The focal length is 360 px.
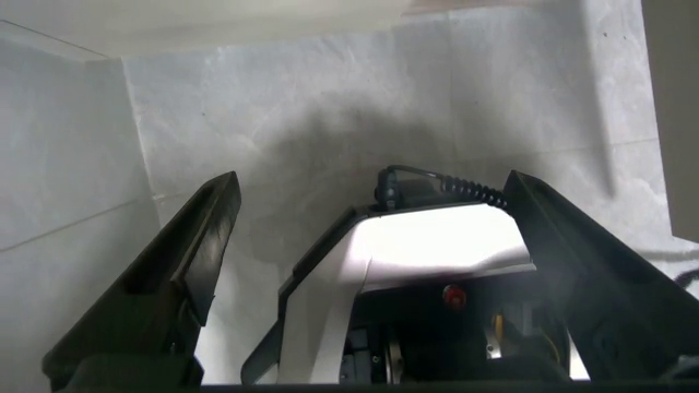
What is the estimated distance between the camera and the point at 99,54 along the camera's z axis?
481 millimetres

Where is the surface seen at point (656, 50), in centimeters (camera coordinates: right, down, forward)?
(46.4, -22.4, 52.6)

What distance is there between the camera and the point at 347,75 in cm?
60.2

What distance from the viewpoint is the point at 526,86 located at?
0.634 m

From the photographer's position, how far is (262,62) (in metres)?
0.584

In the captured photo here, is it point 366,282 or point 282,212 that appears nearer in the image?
point 366,282

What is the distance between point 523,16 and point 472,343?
21.37 inches

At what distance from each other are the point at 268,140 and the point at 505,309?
448mm

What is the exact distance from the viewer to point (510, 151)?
0.658m

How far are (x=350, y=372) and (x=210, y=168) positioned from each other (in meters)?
0.401

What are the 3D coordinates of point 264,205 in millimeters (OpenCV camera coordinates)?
(-150, 10, 644)

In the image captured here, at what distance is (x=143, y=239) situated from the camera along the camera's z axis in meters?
0.580

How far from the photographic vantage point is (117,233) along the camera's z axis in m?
0.516

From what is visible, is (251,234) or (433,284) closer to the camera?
(433,284)

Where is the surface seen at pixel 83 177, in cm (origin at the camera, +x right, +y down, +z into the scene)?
(-34.1, -2.9, 45.4)

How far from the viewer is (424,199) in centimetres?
44.2

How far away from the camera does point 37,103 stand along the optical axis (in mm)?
394

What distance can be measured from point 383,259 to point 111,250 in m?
0.383

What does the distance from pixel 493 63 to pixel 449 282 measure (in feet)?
1.330

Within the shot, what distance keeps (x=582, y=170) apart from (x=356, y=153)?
44.1 cm

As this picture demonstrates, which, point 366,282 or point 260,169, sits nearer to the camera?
point 366,282
